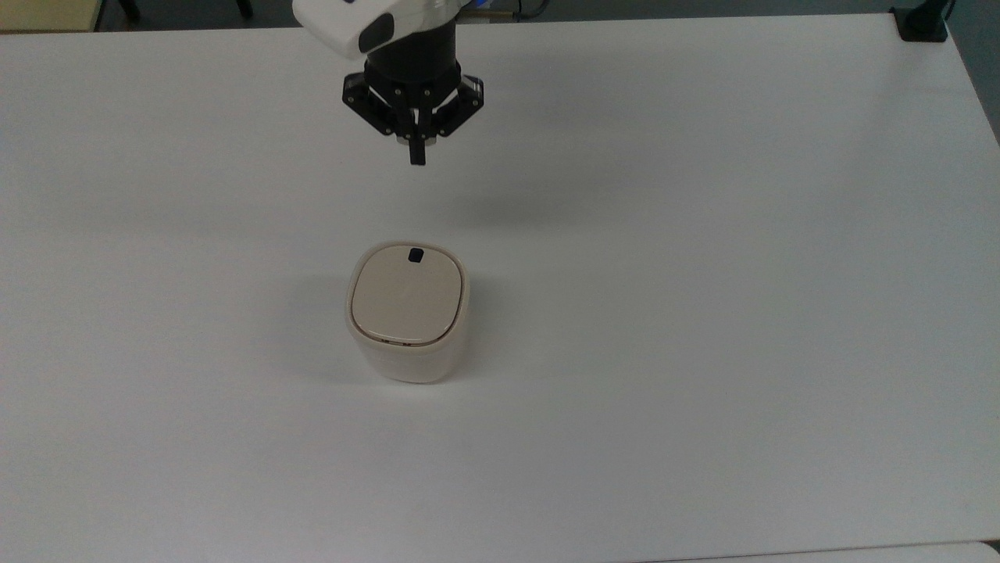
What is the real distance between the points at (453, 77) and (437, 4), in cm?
9.5
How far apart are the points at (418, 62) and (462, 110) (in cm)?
8.4
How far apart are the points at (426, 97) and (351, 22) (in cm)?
13.1
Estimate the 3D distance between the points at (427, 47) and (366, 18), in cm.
7.1
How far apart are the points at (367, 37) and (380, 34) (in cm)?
1.2
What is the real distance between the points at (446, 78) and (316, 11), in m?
0.139
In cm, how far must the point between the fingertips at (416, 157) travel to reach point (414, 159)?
1.1
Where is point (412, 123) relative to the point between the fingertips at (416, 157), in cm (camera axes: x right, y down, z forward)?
0.1, -2.5, -3.8
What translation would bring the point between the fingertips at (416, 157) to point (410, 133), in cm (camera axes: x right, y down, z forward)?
0.0, -1.4, -4.6
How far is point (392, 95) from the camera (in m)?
0.599
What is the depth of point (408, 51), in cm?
53.8
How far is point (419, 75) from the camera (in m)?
0.559
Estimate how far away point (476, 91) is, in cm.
61.8
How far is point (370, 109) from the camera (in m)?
0.622
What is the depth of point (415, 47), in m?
0.536
